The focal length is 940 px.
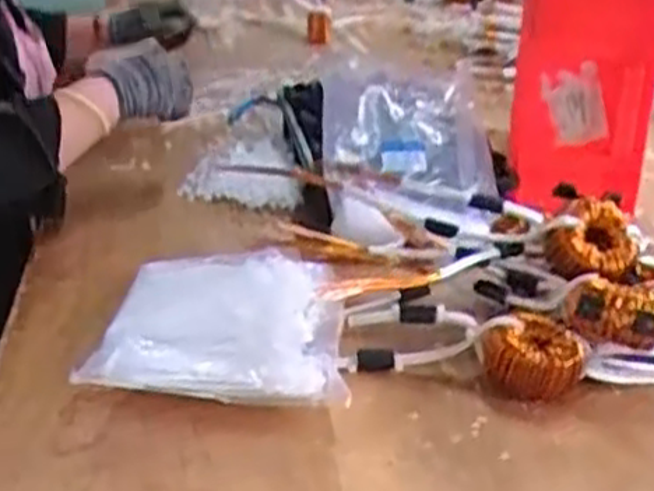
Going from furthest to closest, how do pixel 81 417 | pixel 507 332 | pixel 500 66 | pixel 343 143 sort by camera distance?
pixel 500 66, pixel 343 143, pixel 507 332, pixel 81 417

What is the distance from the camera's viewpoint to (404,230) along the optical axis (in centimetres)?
92.8

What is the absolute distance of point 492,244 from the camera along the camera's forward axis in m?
0.85

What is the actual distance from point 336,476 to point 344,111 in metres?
0.49

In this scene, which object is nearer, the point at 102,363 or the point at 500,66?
the point at 102,363

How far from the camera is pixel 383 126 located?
1.00 metres

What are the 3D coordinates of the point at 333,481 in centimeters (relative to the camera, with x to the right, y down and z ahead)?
(0.4, 16.7, 66.4)

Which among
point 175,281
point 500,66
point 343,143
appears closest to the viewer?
point 175,281

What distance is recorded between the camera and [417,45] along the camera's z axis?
1912 millimetres

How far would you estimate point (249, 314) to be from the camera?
782mm

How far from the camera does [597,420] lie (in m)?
0.76

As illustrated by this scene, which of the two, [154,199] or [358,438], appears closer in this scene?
[358,438]

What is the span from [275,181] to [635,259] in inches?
15.44

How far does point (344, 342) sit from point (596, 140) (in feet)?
1.41

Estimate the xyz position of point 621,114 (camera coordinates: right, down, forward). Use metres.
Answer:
(0.311, -0.139, 1.003)

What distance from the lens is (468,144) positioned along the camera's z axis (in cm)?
104.8

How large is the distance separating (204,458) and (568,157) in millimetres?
588

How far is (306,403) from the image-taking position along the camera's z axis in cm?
72.7

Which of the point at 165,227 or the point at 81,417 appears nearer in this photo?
the point at 81,417

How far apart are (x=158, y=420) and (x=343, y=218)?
1.121 feet

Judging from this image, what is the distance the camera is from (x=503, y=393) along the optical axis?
0.78 meters

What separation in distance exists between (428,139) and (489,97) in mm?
638

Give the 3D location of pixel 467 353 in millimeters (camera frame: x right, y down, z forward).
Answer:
(119, 92, 804)
